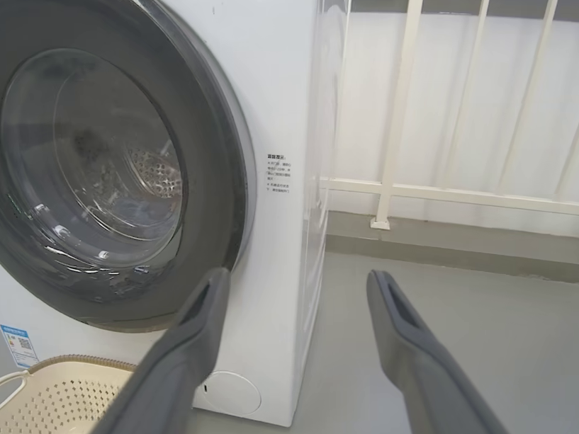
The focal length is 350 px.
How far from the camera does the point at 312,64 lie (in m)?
0.371

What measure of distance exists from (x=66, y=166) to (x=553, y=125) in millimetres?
1277

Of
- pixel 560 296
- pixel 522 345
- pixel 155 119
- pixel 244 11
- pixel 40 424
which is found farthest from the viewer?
pixel 560 296

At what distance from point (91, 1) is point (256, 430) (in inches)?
25.79

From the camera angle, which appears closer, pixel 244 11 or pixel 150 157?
pixel 244 11

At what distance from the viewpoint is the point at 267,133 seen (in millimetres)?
401

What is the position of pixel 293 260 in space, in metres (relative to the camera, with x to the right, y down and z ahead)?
(0.006, 0.056, 0.452)

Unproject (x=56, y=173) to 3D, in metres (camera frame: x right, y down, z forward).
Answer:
(-0.369, -0.069, 0.542)

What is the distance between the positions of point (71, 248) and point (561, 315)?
1.197 metres

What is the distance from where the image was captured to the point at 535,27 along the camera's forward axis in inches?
38.20

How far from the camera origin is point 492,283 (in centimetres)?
107.7

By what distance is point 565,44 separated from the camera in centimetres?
96.5

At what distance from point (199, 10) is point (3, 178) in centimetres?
38.4

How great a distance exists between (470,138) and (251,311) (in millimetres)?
960

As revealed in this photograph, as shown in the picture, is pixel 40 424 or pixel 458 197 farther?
pixel 458 197

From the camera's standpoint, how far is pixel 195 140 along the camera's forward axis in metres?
0.387

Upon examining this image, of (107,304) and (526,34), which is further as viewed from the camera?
(526,34)

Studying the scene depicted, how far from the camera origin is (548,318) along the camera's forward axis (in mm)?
938

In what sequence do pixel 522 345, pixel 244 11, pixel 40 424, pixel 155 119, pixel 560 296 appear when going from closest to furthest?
pixel 244 11 → pixel 155 119 → pixel 40 424 → pixel 522 345 → pixel 560 296

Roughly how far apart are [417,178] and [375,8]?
53.9 centimetres

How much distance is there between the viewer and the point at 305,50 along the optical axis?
0.364 meters

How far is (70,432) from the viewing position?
1.876ft

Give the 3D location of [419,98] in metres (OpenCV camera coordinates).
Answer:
(0.409, -0.373, 1.096)
